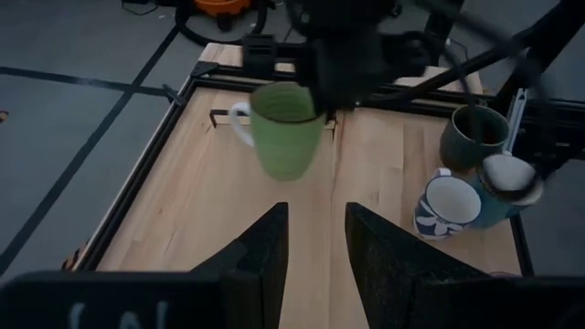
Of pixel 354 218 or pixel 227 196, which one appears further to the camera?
pixel 227 196

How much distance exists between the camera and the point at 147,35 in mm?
2383

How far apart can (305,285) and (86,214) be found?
142.0 centimetres

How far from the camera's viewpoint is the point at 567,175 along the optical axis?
5.148ft

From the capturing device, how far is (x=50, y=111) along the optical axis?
74.05 inches

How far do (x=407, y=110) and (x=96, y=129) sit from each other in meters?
1.825

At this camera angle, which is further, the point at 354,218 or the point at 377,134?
the point at 377,134

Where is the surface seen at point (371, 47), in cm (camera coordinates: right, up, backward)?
(6.2, 9.6, -23.7)

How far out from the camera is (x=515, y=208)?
452mm

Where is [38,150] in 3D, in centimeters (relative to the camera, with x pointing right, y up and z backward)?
(-148.4, 9.7, -169.6)

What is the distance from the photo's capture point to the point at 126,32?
7.931ft

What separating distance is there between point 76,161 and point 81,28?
4.897 feet

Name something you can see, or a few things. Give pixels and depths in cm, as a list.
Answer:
- green mug [285, 128]: 30.3 cm

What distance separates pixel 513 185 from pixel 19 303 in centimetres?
56.4

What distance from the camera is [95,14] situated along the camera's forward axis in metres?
2.578

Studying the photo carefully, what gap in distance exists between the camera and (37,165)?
1635mm

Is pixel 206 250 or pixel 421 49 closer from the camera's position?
pixel 421 49

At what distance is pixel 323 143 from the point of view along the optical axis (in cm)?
65.6
